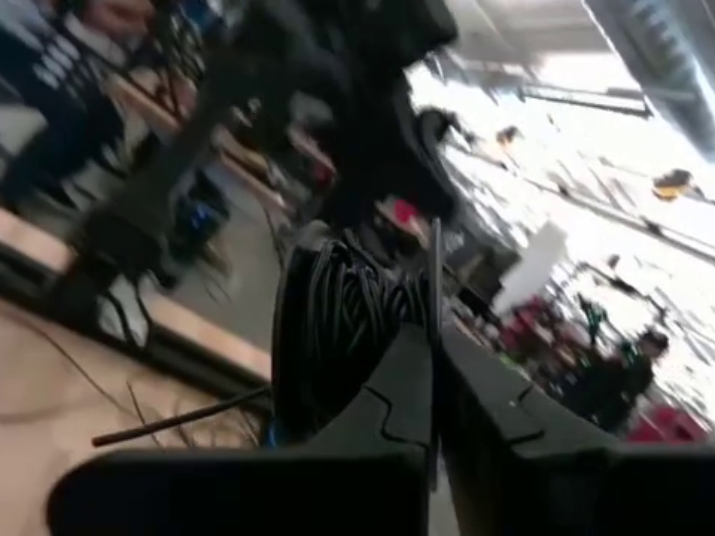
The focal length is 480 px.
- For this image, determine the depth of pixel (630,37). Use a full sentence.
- The distance from the camera to pixel (630,37) is 285 cm.
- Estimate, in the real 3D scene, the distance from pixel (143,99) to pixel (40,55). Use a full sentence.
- The vector from pixel (143,99) to pixel (40,55) has a length of 38 cm.
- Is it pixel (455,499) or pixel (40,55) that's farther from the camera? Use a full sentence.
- Seen from the camera, of pixel (455,499) and pixel (40,55) the further one is pixel (40,55).
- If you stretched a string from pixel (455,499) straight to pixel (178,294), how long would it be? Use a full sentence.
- The Euclidean distance from pixel (455,499) to pixel (178,294) measures 295 cm.
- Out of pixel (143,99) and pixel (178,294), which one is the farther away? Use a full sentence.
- Measured from the camera, the farther of pixel (143,99) and pixel (178,294) is pixel (178,294).
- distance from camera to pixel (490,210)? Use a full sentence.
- Measured from the camera, pixel (490,210) is 519 cm away.
